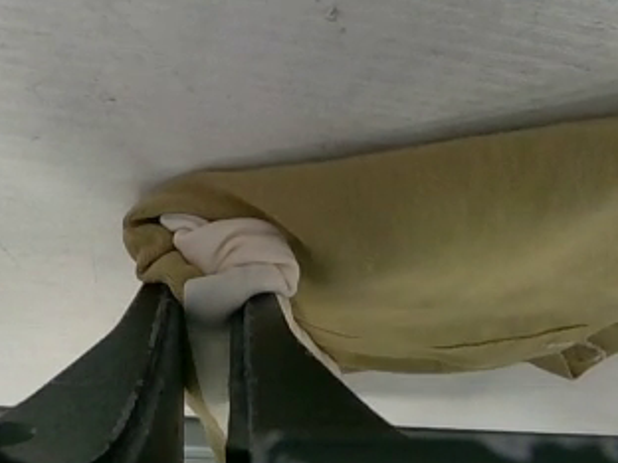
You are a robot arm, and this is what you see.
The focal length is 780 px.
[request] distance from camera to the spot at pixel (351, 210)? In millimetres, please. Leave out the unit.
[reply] 137
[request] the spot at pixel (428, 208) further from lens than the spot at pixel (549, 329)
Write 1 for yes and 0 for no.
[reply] 0
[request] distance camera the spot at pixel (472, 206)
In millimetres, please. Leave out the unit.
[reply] 135
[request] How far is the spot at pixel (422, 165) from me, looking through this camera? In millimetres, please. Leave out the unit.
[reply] 133
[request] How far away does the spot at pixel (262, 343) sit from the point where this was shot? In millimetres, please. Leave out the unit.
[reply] 103
